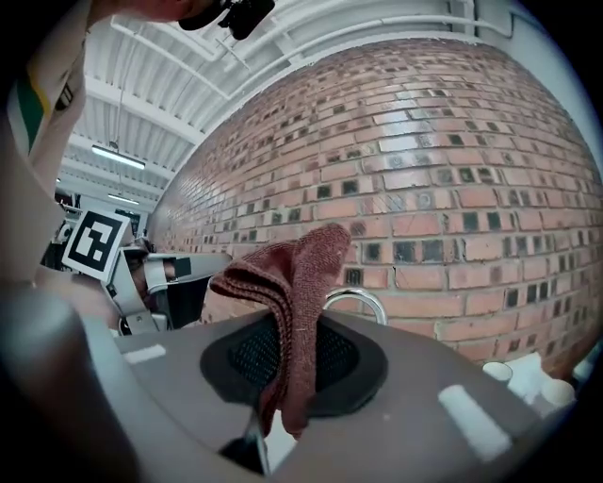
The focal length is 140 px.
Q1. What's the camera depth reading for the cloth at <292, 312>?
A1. Around 8.6 centimeters

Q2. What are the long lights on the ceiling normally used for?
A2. Lighting up the room

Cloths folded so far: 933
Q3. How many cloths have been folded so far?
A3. 933 cloths

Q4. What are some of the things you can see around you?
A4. A cloth, a brick wall, ceiling lights and a coded marker

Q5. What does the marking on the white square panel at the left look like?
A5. It is a blocky black-and-white pattern, like a square code marker.

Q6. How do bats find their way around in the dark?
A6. Many bats make high-pitched sounds and listen for the echoes.

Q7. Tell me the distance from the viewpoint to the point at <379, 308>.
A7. Around 22.7 centimeters

